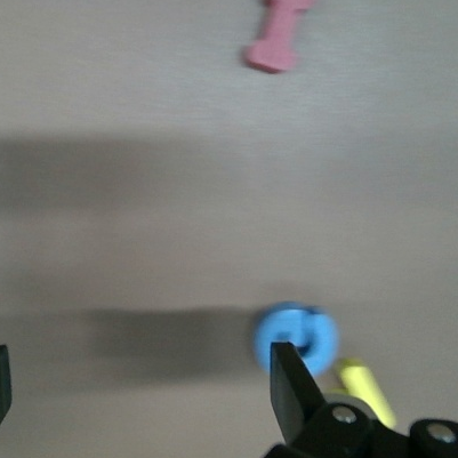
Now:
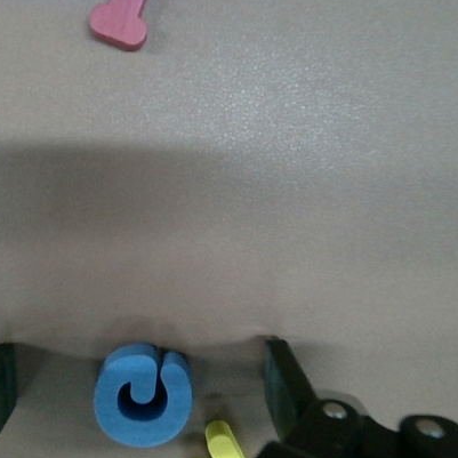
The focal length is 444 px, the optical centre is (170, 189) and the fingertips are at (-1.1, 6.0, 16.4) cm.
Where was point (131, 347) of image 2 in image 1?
[282, 306]
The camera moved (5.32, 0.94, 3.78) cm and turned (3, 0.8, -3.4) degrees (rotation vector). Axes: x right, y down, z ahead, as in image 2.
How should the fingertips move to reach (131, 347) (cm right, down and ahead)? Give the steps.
Same point in image 1: (282, 306)
Lens distortion: small
Corrected for the turn = (282, 306) rotated by (-3, -0.8, 3.4) degrees = (269, 337)
Shift in x = 269 - 131 = 138 px
Pixels from centre = 269 - 170 = 99 px
Depth = (focal length * move right - pixels from centre * move ahead) / shift = (444 * 5.32 - 99 * 3.78) / 138 = (2362.08 - 374.22) / 138 = 1987.86 / 138 = 14.4 cm
Right of the camera = (x - centre x) * depth / focal length = (131 - 170) * 14.4 / 444 = -1.3 cm
Down from the camera = (y - centre y) * depth / focal length = (347 - 189) * 14.4 / 444 = 5.1 cm
Offset = (right, down, depth) - fingertips = (-1.3, 5.1, 14.4) - (-1.1, 6.0, 16.4) = (-0.2, -0.9, -2.0) cm
Between the fingers? maybe
